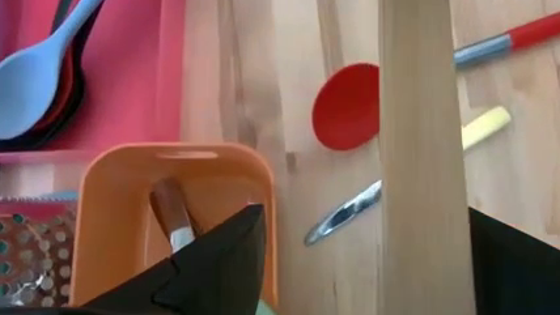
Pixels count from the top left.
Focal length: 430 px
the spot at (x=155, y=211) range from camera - 0.39 m
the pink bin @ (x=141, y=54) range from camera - 0.43 m
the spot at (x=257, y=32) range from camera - 0.42 m
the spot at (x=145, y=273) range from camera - 0.07 m
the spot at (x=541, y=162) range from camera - 0.36 m
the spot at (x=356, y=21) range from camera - 0.41 m
